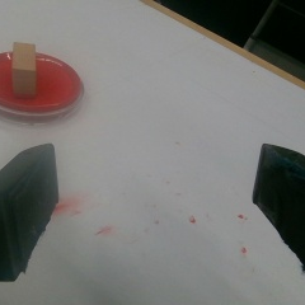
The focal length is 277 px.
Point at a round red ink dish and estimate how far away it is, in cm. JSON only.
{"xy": [57, 86], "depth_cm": 21.4}
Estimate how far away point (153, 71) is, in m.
0.305
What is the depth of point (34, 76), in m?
0.183
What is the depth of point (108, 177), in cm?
18.6
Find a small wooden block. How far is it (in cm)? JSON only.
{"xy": [23, 66], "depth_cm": 17.9}
